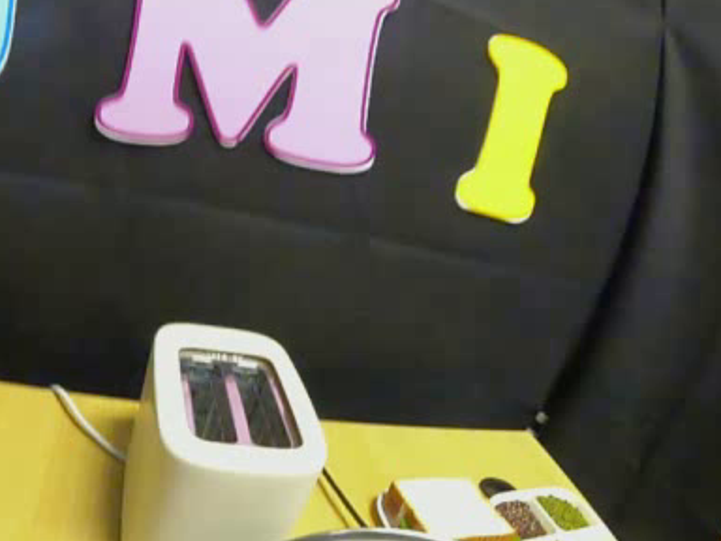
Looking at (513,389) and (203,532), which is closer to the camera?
(203,532)

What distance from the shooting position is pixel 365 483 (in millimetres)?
631

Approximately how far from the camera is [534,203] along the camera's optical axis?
0.940 m

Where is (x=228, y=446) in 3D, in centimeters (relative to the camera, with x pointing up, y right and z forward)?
(-13.2, -8.2, 38.2)

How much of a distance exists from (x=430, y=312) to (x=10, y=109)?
663mm

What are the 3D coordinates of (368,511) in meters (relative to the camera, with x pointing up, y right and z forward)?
(-0.270, 0.027, 0.582)

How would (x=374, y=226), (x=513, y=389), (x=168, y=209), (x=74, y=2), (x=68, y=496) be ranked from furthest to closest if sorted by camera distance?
(x=513, y=389)
(x=374, y=226)
(x=168, y=209)
(x=74, y=2)
(x=68, y=496)

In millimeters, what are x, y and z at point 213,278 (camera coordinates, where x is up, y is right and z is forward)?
(-13, -192, 776)

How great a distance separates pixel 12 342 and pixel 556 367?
3.091 ft

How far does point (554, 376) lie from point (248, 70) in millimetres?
818

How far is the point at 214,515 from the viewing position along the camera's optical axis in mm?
380

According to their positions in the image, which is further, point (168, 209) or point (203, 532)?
point (168, 209)

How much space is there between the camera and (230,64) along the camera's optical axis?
68.7cm

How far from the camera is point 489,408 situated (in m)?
1.069

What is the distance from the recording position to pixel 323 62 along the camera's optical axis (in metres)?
0.731

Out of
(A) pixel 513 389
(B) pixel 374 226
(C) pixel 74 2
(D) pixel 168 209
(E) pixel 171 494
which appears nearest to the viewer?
(E) pixel 171 494

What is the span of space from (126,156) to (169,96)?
99mm

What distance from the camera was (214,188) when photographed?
736mm

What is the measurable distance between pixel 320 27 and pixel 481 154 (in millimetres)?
306

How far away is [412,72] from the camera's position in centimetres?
78.3

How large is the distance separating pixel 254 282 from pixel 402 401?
1.146ft

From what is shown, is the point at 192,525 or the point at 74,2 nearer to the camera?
the point at 192,525

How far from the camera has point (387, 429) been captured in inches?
29.75
